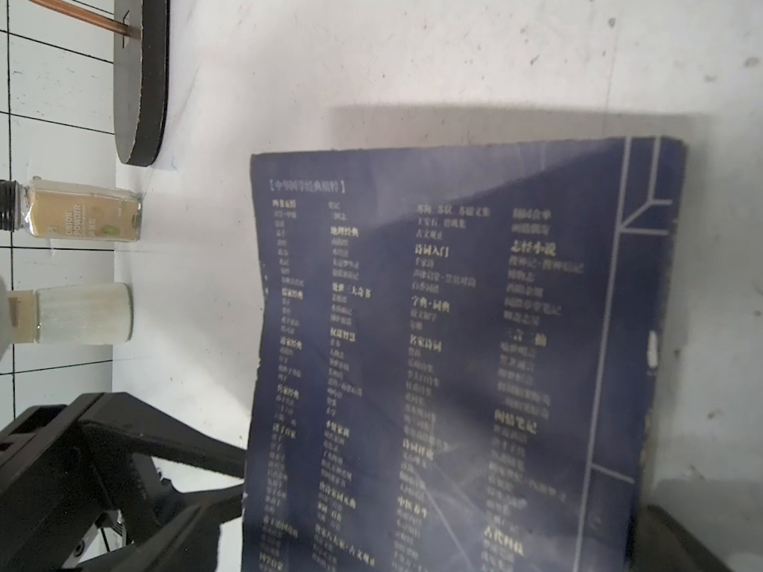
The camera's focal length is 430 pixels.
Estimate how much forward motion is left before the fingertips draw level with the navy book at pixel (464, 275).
34mm
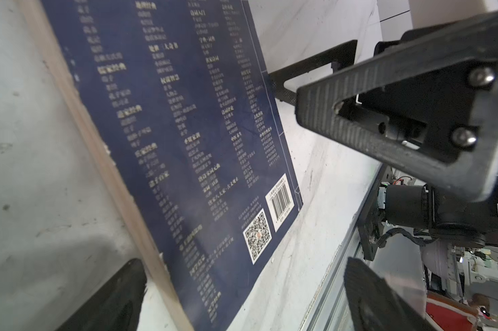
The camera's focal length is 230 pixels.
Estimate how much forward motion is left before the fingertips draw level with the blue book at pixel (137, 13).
45mm
